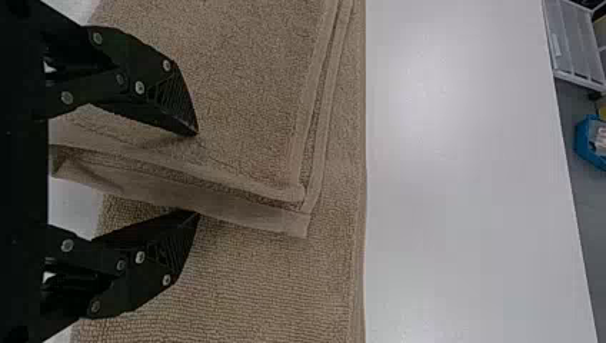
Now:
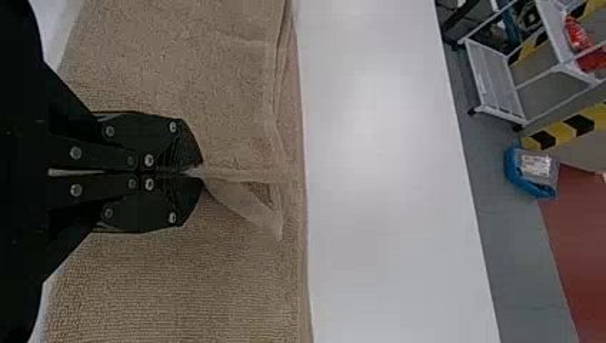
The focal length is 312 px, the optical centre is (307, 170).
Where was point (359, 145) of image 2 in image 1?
[440, 105]
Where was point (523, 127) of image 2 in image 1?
[602, 95]
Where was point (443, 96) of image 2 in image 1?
[538, 50]
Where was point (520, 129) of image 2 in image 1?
[599, 97]
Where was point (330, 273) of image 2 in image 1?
[408, 247]
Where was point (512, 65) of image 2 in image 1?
[597, 20]
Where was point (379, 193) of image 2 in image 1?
[462, 161]
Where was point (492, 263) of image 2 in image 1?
hidden
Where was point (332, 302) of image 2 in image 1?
[410, 278]
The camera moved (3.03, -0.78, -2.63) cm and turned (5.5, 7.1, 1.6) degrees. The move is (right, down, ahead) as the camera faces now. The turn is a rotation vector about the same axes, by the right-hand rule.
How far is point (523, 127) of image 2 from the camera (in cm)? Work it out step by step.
Match in image 1: (602, 95)
Lens distortion: small
Without the rotation = (602, 95) rotated by (-5.5, -7.1, -1.6) degrees = (530, 125)
Disparity in x = 530 - 523 = 7 px, too small to triangulate
Depth by eye ≈ 196.6 cm
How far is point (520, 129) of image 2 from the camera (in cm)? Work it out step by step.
Match in image 1: (599, 97)
Lens distortion: small
Without the rotation = (599, 97) rotated by (-5.5, -7.1, -1.6) degrees = (528, 127)
Disparity in x = 528 - 520 = 8 px, too small to triangulate
Depth by eye ≈ 198.0 cm
